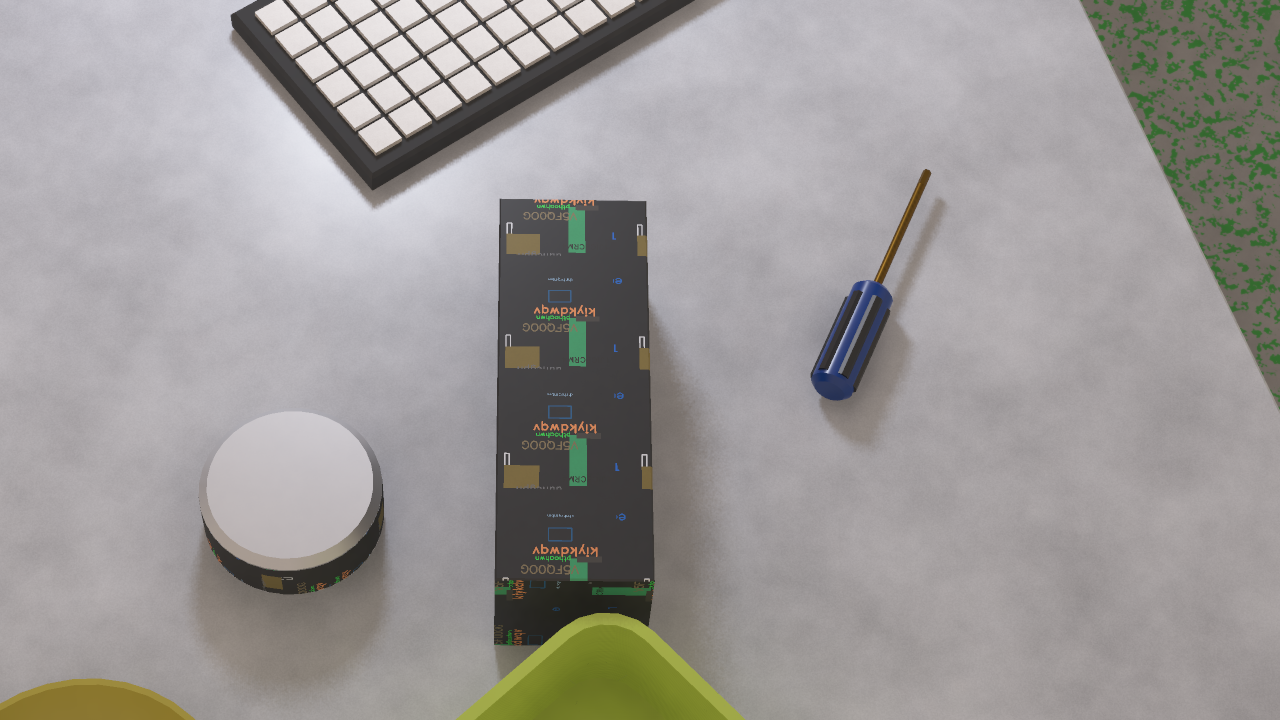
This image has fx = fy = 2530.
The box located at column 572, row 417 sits 115.7 centimeters from the camera.
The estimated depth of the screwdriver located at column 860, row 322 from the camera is 124.9 centimeters.
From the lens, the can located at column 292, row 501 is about 116.9 centimeters away.
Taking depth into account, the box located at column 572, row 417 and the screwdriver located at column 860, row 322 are 17.3 centimeters apart.
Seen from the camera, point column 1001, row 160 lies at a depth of 133.1 centimeters.
